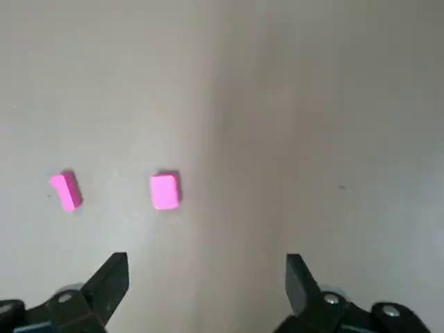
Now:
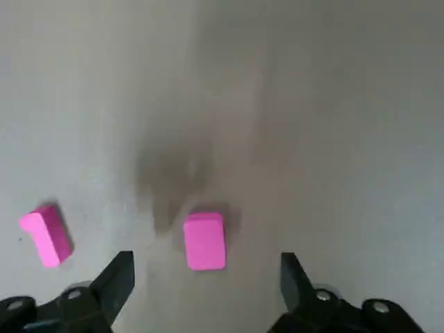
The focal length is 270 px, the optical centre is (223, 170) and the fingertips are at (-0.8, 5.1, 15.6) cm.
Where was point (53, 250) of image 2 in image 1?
[71, 200]
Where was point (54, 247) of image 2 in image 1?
[71, 198]
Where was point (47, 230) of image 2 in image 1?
[67, 187]
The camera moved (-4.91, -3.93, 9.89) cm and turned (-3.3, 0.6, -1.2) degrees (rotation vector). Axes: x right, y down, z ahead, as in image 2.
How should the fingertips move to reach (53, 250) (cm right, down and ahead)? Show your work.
In image 1: (71, 200)
Lens distortion: small
Corrected for the turn = (71, 200) rotated by (3.3, -0.6, 1.2) degrees = (67, 181)
Shift in y = 181 − 250 = -69 px
Pixels from centre = 181 − 170 = 11 px
Depth = (focal length × move down − pixels from centre × move ahead) / shift = (270 × (-3.93) − 11 × 9.89) / (-69) = (-1061.1 − 108.79) / (-69) = -1169.89 / (-69) = 17.0 cm
Right of the camera = (x − centre x) × depth / focal length = (53 − 223) × 17.0 / 270 = -10.7 cm
Down from the camera = (y − centre y) × depth / focal length = (250 − 170) × 17.0 / 270 = 5.0 cm
From the fingertips = (right, down, depth) − fingertips = (-10.7, 5.0, 17.0) − (-0.8, 5.1, 15.6) = (-9.9, -0.1, 1.4) cm
Between the fingers? no
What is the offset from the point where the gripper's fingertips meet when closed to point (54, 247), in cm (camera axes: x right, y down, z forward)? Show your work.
In image 1: (71, 198)
Lens distortion: small
Corrected for the turn = (71, 198) rotated by (3.3, -0.6, 1.2) degrees = (67, 179)
Shift in y = 179 − 247 = -68 px
Pixels from centre = 179 − 170 = 9 px
Depth = (focal length × move down − pixels from centre × move ahead) / shift = (270 × (-3.93) − 9 × 9.89) / (-68) = (-1061.1 − 89.01) / (-68) = -1150.11 / (-68) = 16.9 cm
Right of the camera = (x − centre x) × depth / focal length = (54 − 223) × 16.9 / 270 = -10.6 cm
Down from the camera = (y − centre y) × depth / focal length = (247 − 170) × 16.9 / 270 = 4.8 cm
From the fingertips = (right, down, depth) − fingertips = (-10.6, 4.8, 16.9) − (-0.8, 5.1, 15.6) = (-9.8, -0.3, 1.3) cm
Between the fingers? no
